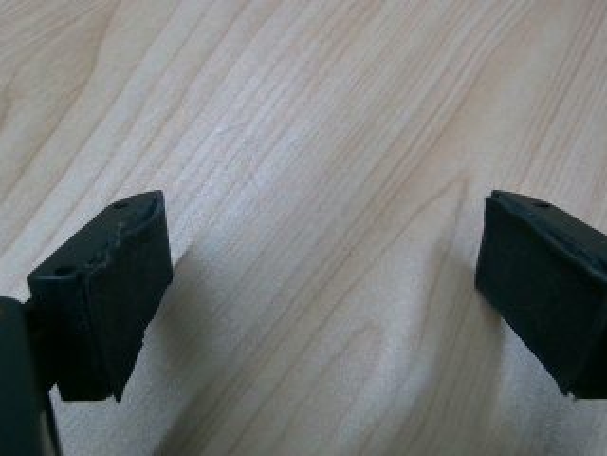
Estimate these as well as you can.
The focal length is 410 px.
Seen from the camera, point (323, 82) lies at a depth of 0.129 meters.
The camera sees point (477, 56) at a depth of 0.135 meters.
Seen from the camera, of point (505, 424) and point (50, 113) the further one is point (50, 113).
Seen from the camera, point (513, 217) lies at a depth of 0.079 meters.
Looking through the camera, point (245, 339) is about 0.096 meters away.
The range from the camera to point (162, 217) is 0.085 meters.
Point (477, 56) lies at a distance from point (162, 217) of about 0.113 meters.
